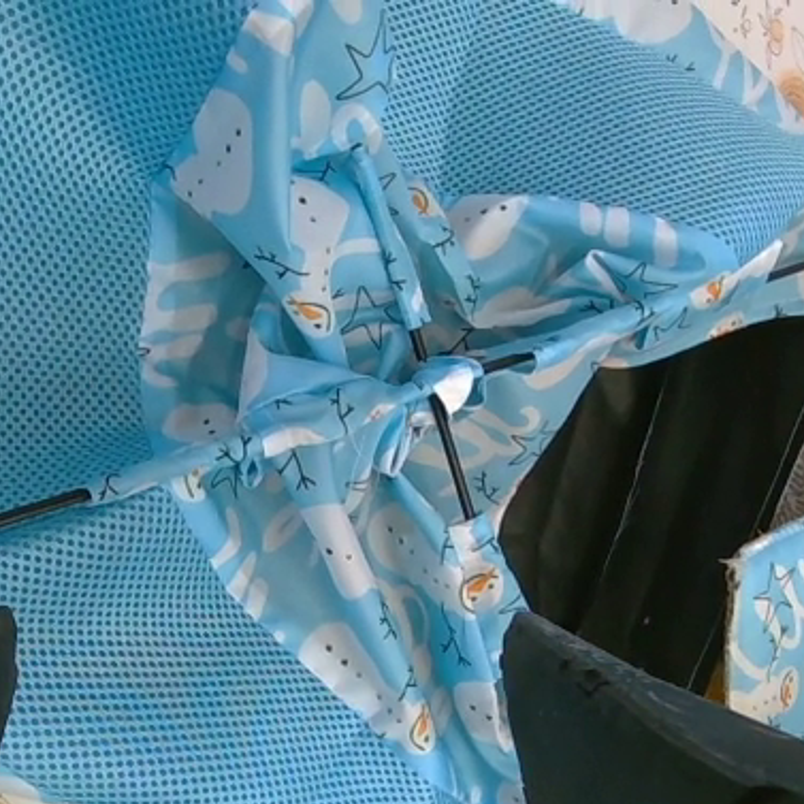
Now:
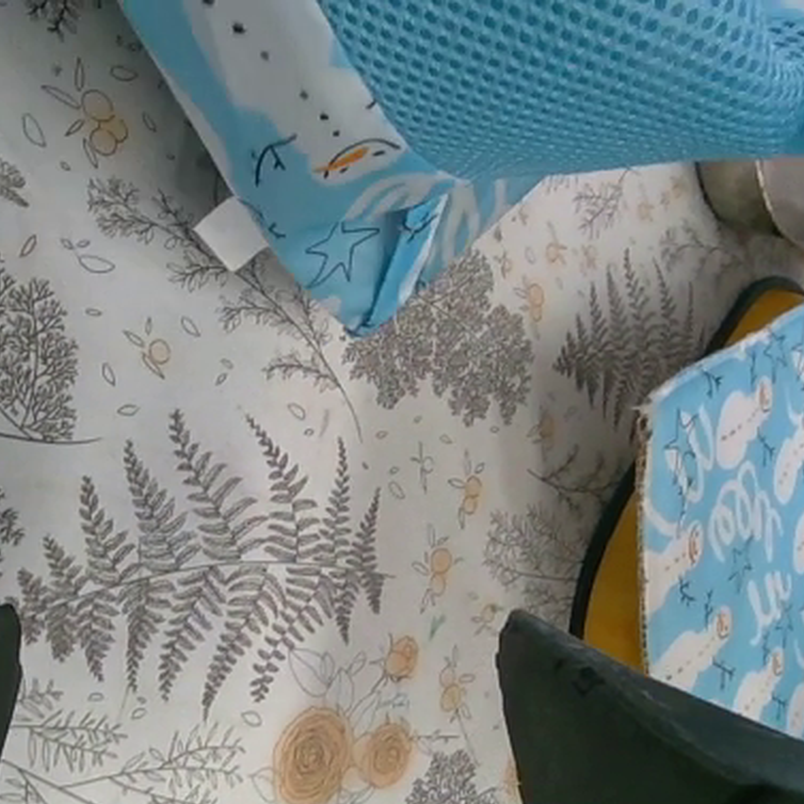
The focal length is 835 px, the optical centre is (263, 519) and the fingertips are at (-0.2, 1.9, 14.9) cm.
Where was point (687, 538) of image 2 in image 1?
[779, 683]
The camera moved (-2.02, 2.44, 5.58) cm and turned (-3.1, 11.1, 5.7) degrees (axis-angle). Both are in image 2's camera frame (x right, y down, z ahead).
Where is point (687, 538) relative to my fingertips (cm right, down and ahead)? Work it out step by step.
Match in image 1: (779, 683)
Lens distortion: small
Without the rotation = (779, 683) rotated by (3.1, -11.1, -5.7) degrees = (584, 584)
Disparity in x = 584 - 687 = -103 px
Pixels from centre = 584 - 263 = 321 px
Depth = (focal length · move right - pixels from centre · move ahead) / disparity = (835 · (-2.02) - 321 · 5.58) / (-103) = (-1686.7 - 1791.18) / (-103) = -3477.88 / (-103) = 33.8 cm
Right of the camera ≈ 17.4 cm
Down from the camera ≈ 0.8 cm
Offset = (right, down, depth) - fingertips = (17.4, 0.8, 33.8) - (-0.2, 1.9, 14.9) = (17.6, -1.1, 18.9) cm
Between the fingers? no
